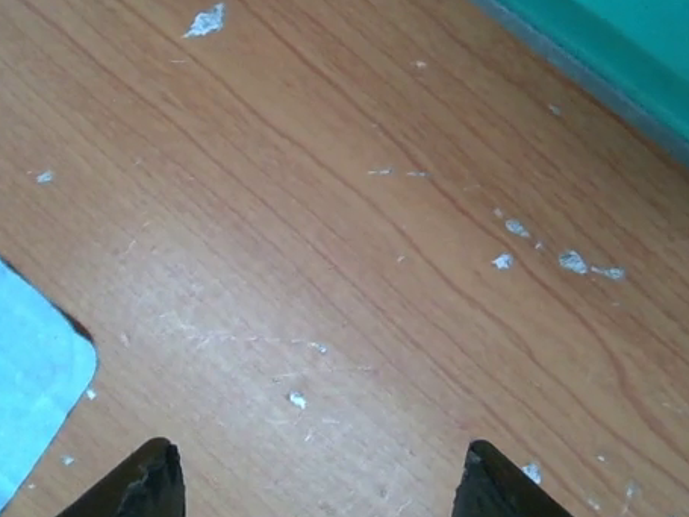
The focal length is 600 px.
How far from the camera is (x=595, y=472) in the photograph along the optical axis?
160 mm

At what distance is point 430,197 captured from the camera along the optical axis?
15.4cm

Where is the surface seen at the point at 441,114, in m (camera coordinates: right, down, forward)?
(0.024, -0.036, 0.149)

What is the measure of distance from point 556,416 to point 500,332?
0.027m

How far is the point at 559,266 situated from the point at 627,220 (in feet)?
0.062

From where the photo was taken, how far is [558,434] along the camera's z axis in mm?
160

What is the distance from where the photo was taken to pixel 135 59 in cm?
16.4

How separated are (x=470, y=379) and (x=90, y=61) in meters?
0.140

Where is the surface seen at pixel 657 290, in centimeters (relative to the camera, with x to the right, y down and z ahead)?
(7.6, 0.8, 14.7)

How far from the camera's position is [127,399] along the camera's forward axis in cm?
18.9

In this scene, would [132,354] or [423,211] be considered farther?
[132,354]

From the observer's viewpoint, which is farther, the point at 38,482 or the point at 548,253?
the point at 38,482

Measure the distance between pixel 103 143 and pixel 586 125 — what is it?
5.19 inches

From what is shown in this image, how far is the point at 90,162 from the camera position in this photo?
0.570 ft

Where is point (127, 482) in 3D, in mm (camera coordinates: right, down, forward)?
(-28, 29, 74)

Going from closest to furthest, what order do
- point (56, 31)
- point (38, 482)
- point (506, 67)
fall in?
point (506, 67)
point (56, 31)
point (38, 482)

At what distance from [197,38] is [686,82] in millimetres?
120

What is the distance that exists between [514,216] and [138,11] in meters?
0.116

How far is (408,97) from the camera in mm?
150

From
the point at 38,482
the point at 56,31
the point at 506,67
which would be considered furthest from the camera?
the point at 38,482

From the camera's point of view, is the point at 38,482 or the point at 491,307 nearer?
the point at 491,307

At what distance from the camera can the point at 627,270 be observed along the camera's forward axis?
14.7 centimetres

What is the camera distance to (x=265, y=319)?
17.2 cm
